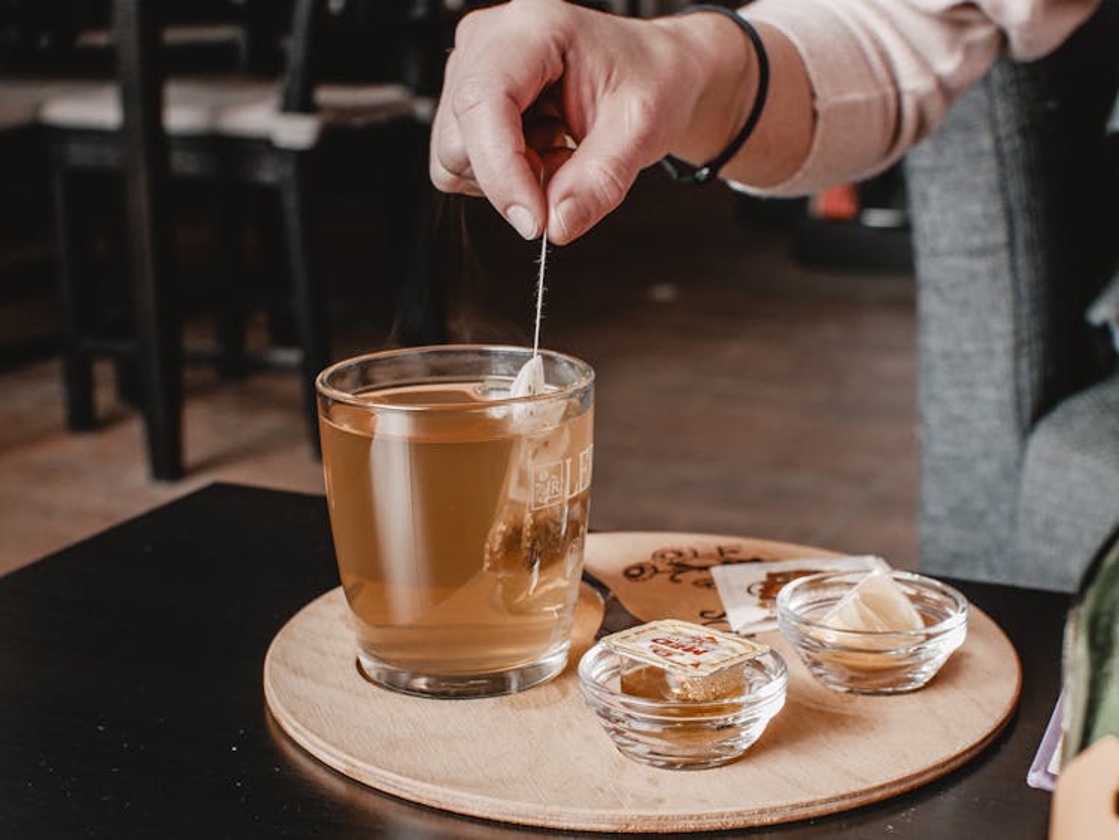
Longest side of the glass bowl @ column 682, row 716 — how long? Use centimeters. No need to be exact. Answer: approx. 6 centimeters
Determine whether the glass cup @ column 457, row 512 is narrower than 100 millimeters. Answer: yes
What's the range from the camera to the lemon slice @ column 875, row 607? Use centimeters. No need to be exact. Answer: approx. 69 centimeters
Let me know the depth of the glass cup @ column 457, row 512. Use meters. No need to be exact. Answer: approx. 0.66 meters
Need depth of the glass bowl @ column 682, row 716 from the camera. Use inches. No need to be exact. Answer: approx. 24 inches
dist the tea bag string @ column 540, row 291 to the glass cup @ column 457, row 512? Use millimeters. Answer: approx. 80 millimeters
